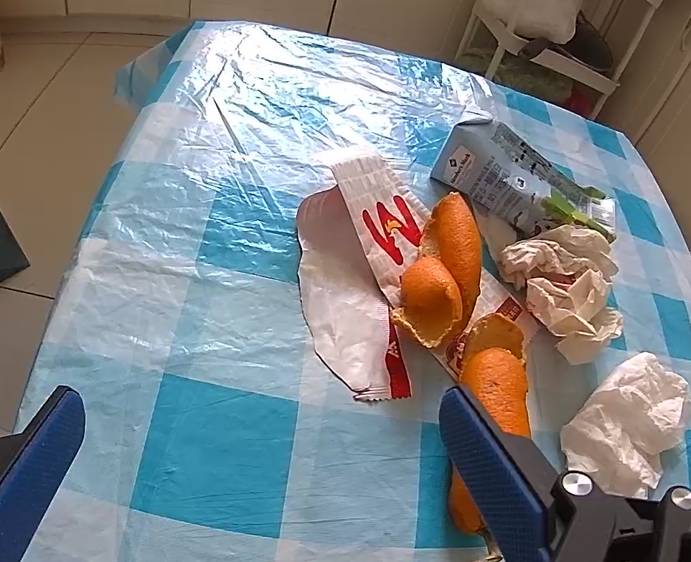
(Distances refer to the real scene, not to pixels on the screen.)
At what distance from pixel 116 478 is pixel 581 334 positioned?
215mm

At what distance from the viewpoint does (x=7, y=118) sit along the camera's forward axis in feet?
2.42

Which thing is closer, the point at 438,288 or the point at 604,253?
the point at 438,288

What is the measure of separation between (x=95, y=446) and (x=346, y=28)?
3.733 ft

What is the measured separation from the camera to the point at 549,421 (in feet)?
0.68

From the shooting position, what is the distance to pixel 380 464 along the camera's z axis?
0.17 metres

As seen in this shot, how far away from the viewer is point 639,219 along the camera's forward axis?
345mm

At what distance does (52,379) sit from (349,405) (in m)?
0.12

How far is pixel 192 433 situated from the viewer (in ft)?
0.50

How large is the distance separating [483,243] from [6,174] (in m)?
0.86

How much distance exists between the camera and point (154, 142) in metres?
0.23

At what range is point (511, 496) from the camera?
0.257 feet

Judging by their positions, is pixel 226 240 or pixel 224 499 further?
pixel 226 240

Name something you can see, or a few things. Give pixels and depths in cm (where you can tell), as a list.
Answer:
- white tissue (629,432)
- blue-checked table (191,303): 18.3 cm
- long orange peel (493,403)
- crushed milk carton (500,166): 25.0 cm

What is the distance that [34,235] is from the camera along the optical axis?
62.1 centimetres

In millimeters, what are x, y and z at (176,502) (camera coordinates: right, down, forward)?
(-57, 81, 137)

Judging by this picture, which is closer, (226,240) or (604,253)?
(226,240)

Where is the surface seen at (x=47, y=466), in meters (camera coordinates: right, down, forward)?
(-0.064, 0.043, 0.076)
